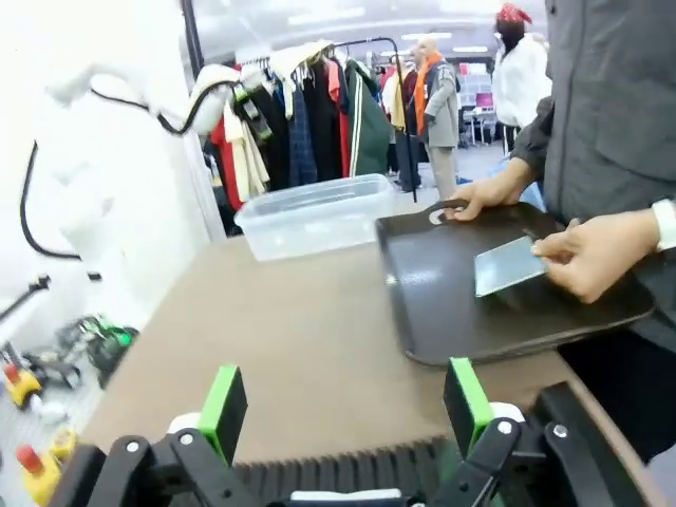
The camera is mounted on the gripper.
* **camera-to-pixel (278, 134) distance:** 188 centimetres
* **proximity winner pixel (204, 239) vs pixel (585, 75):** Pixel (585, 75)
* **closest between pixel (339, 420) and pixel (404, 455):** Pixel (404, 455)
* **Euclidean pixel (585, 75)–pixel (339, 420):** 48 centimetres
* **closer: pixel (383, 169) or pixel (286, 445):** Pixel (286, 445)
